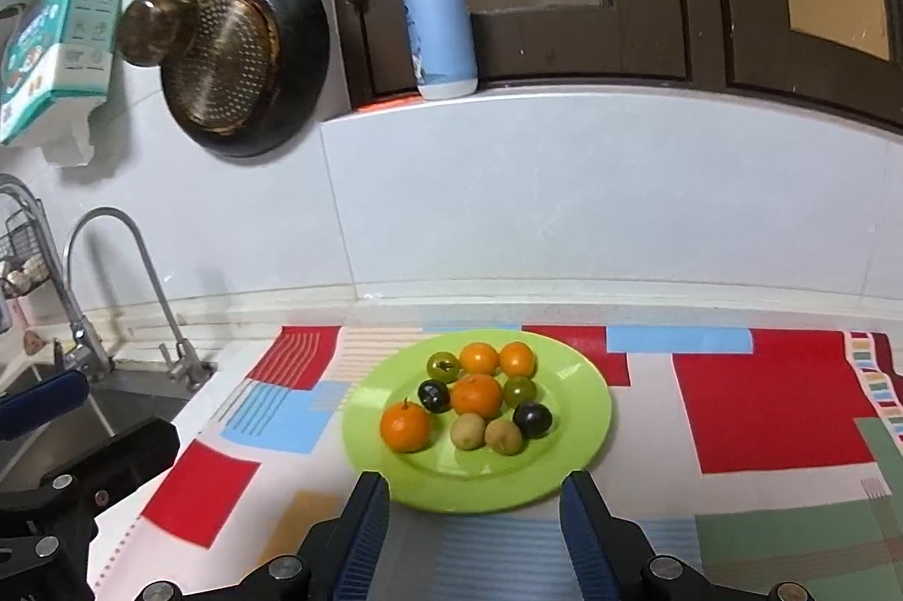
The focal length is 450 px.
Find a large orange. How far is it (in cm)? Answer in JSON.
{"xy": [477, 394], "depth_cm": 35.1}
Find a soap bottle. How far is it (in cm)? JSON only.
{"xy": [440, 46], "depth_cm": 33.3}
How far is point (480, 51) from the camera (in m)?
0.38
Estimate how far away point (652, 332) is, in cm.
42.5
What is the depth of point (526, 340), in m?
0.43
